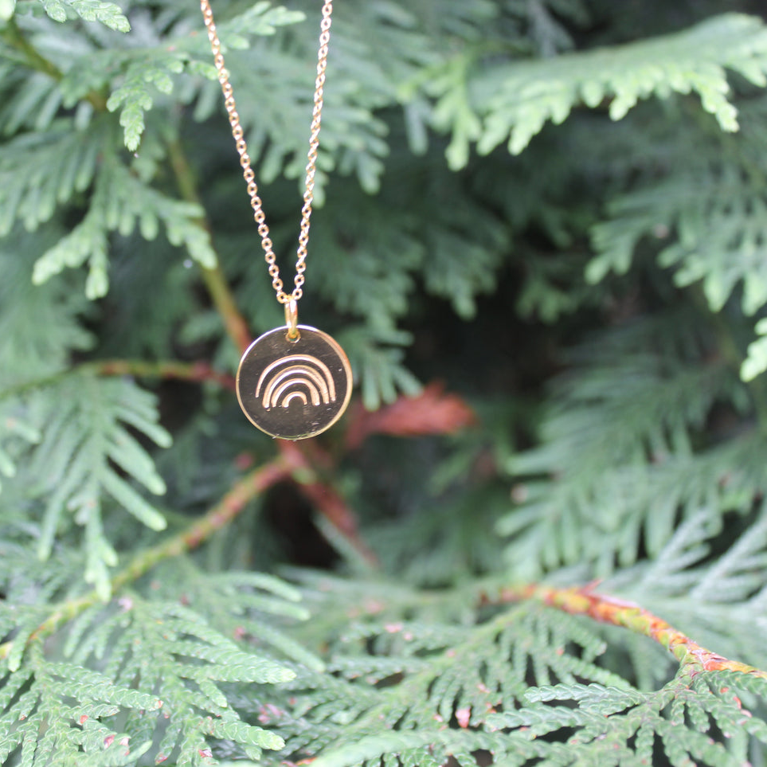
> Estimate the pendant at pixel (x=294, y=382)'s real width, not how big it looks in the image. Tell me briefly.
It's about 1.5 centimetres across.
